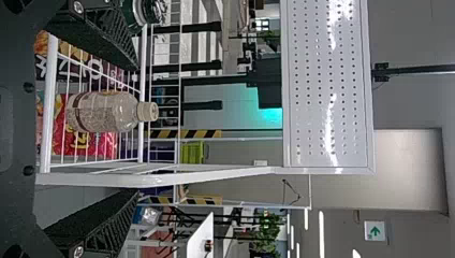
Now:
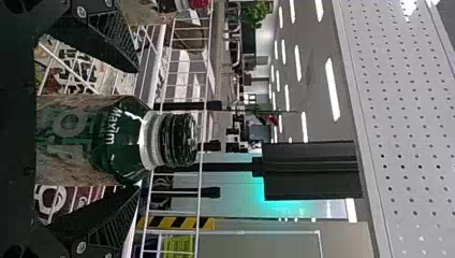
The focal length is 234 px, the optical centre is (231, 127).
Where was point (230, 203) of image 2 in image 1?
[232, 116]
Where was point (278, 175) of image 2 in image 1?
[269, 86]
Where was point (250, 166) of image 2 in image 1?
[245, 78]
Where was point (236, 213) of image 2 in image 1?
[239, 126]
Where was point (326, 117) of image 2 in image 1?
hidden
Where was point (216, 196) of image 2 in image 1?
[218, 108]
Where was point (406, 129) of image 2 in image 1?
[314, 16]
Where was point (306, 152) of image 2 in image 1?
hidden
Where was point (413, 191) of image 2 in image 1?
[309, 56]
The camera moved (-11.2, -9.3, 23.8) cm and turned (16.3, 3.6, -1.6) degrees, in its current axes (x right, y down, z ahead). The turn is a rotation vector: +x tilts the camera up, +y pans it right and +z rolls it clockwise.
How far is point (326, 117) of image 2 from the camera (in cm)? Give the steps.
Match in image 1: hidden, so can't triangulate
Estimated depth ≈ 472.3 cm
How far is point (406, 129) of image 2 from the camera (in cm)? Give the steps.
Match in image 1: (314, 16)
Lens distortion: small
Corrected for the turn = (314, 16) rotated by (-16.3, -3.6, 1.6) degrees = (293, 93)
Shift in x = 293 - 406 = -113 px
Pixels from centre = 293 - 231 = 62 px
Depth = (focal length * move right - pixels from centre * move ahead) / shift = (234 * (-11.2) - 62 * 23.8) / (-113) = (-2620.8 - 1475.6) / (-113) = -4096.4 / (-113) = 36.3 cm
